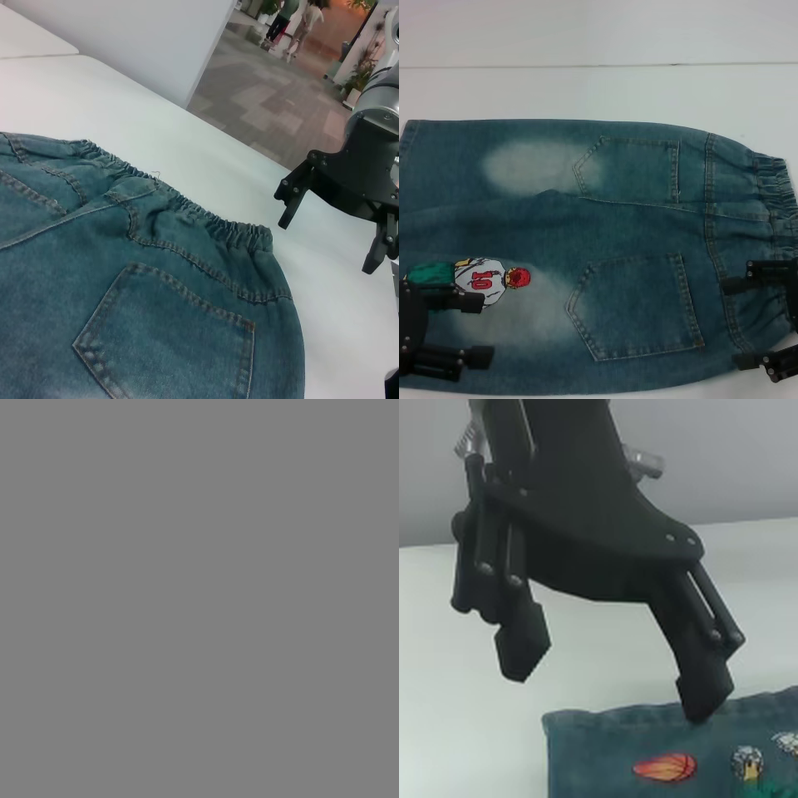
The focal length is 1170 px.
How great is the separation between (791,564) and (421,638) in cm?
24.8

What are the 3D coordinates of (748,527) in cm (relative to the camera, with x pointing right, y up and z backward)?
(10.7, 5.0, -85.6)

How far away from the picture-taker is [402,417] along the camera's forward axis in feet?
2.74

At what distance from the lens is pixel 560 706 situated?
2.032ft

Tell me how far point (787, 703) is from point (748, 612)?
11.9 centimetres

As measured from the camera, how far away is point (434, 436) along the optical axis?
841mm

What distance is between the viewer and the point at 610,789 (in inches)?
21.16

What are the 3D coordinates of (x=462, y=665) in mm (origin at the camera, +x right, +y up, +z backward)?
(-79, -38, -672)

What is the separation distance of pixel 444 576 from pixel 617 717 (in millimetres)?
245

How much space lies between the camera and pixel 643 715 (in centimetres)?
59.9

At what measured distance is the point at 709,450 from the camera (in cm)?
85.6

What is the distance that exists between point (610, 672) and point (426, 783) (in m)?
0.14

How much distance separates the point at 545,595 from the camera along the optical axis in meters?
0.76

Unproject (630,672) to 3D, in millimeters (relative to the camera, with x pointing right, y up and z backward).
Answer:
(18, -41, -651)

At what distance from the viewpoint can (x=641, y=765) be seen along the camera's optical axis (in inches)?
21.88

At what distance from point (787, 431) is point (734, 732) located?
337 mm

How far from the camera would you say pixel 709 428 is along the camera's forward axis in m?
0.85

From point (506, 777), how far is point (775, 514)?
1.282 ft
